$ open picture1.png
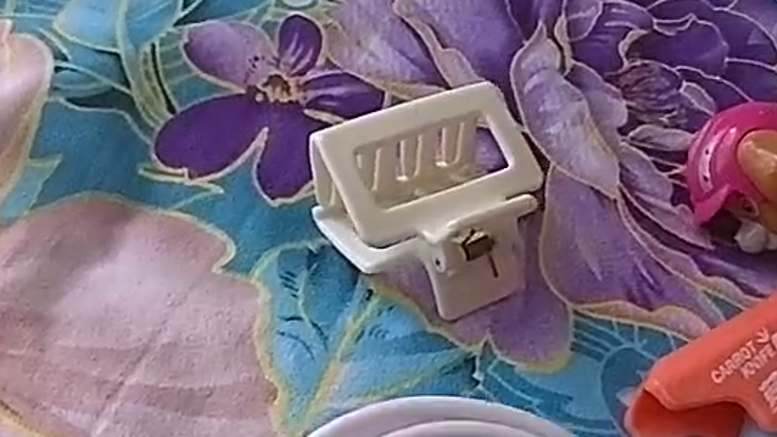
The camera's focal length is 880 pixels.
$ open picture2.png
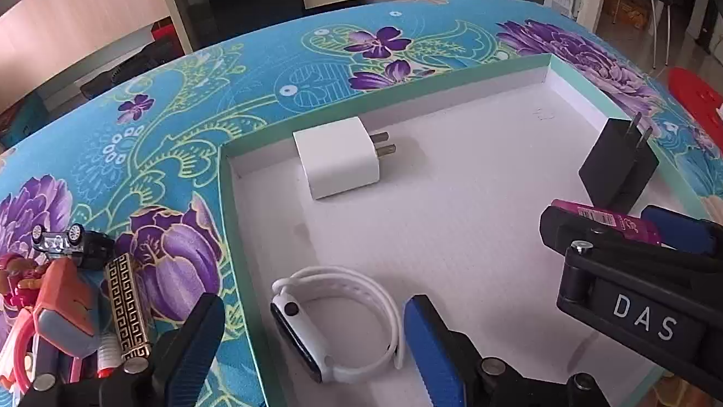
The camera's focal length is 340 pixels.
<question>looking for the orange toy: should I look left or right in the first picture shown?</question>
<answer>right</answer>
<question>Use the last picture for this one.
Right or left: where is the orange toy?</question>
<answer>left</answer>
